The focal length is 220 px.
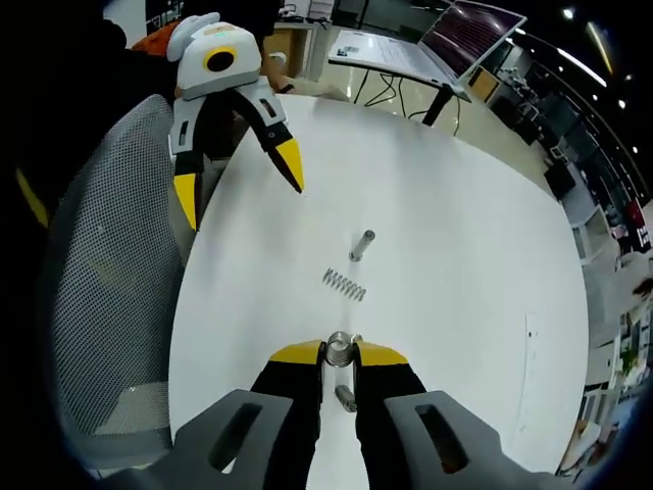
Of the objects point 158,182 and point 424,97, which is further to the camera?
point 424,97

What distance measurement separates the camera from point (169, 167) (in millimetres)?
200

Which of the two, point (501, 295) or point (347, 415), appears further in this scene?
point (501, 295)

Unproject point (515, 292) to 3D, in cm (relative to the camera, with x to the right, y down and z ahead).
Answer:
(34.2, 8.1, 29.5)

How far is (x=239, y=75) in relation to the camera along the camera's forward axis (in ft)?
0.429

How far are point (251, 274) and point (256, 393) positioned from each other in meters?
0.195

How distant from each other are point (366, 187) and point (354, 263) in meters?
0.126

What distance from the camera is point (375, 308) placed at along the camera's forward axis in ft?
0.808

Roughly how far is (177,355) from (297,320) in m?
0.158

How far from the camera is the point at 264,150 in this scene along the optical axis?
174 mm

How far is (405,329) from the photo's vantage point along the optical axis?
9.52 inches

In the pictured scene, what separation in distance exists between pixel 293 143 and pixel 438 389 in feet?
1.074

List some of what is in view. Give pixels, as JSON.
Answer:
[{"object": "mesh office chair", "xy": [103, 287]}]

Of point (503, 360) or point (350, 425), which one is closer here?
point (350, 425)

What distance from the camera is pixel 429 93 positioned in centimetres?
222.6

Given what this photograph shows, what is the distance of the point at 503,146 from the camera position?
2195mm

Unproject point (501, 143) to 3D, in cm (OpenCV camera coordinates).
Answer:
(249.3, -158.1, 221.3)

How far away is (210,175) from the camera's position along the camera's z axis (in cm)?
27.4
